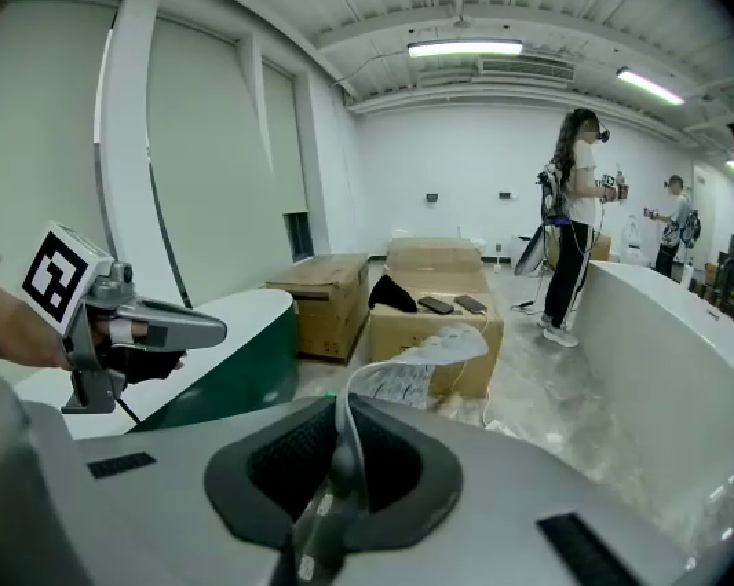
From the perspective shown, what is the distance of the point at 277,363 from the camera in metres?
0.795

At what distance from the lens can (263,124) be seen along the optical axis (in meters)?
1.202

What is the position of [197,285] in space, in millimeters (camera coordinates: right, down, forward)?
(-1073, -50, 1073)

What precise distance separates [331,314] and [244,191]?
1.220 metres

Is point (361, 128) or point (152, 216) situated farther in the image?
point (361, 128)

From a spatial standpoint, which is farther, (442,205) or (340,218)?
(442,205)

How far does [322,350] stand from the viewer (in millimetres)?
1212

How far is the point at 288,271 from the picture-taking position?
1329mm

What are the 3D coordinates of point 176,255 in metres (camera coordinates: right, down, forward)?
(-1.110, -0.229, 0.924)

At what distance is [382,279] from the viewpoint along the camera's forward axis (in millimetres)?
1141

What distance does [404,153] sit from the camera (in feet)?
9.674

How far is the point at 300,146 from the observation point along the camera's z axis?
1.950m

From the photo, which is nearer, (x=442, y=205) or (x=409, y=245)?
(x=409, y=245)

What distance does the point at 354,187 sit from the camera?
292.0cm

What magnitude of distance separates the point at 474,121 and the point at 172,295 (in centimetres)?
408.0

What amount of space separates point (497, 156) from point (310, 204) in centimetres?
286.6

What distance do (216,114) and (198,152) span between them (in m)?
0.370
